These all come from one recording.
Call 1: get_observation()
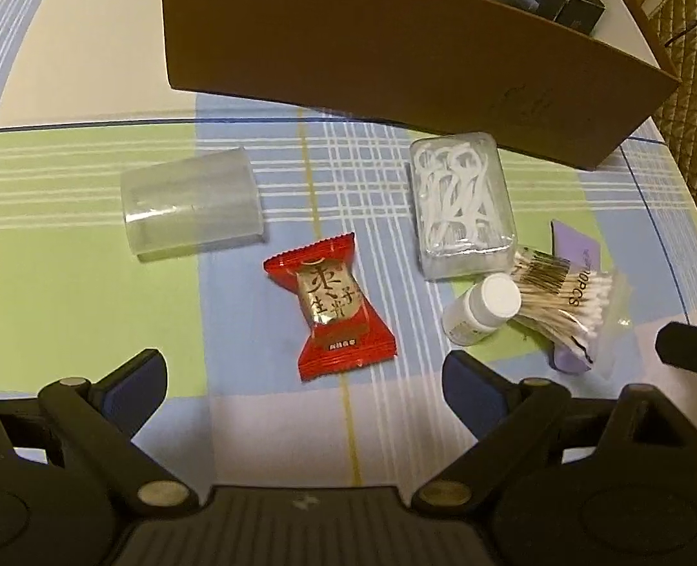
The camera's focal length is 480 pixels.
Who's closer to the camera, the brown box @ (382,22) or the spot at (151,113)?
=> The brown box @ (382,22)
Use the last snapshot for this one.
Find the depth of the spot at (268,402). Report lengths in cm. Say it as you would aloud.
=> Twenty-three centimetres
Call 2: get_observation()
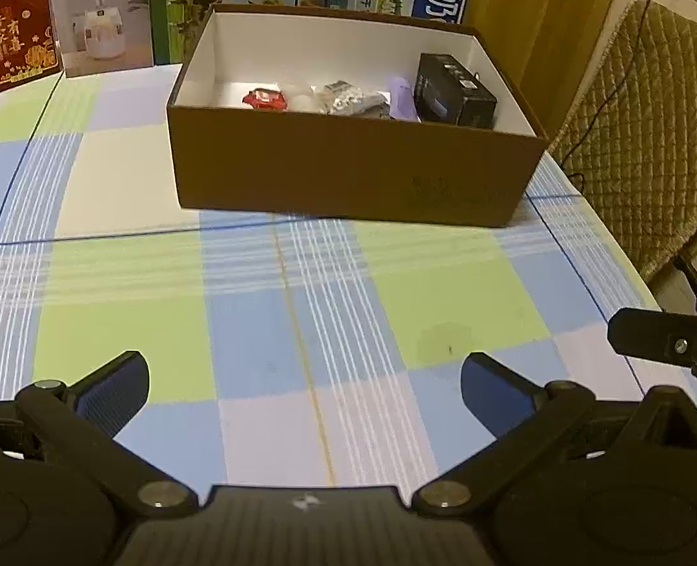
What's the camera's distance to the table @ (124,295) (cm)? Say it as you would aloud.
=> Thirty-seven centimetres
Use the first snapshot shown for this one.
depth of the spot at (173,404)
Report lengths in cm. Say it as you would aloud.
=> Twenty-two centimetres
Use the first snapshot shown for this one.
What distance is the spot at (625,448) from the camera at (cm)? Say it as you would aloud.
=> Seven centimetres
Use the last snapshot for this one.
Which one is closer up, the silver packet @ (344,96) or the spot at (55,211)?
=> The spot at (55,211)
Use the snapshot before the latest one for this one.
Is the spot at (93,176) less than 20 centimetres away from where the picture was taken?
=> No
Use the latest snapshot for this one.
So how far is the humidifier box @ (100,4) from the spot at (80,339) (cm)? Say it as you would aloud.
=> Forty-four centimetres
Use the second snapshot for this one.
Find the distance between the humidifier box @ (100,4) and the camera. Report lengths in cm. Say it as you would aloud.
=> Forty-eight centimetres
